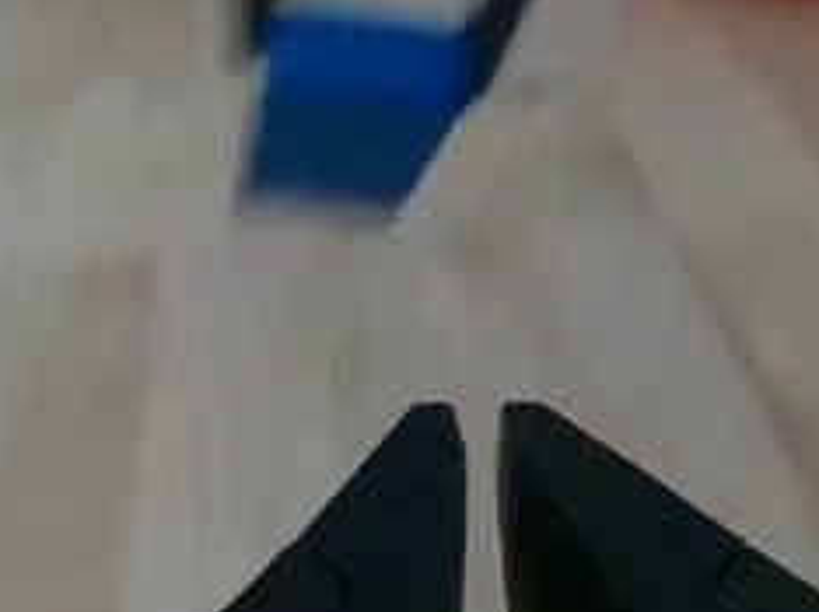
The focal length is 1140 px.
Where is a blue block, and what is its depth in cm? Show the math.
Pixel: (365, 96)
Edge pixels: (263, 97), (449, 128)
Size in the image = sqrt((449 - 263)**2 + (128 - 97)**2) = 189 px
Physical size ~ 3.2 cm
Distance = focal length * physical size / size in the image = 1140 * 3.2 / 189 = 19.3 cm
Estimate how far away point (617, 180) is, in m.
0.33
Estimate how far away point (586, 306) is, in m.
0.28
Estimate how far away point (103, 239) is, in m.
0.33
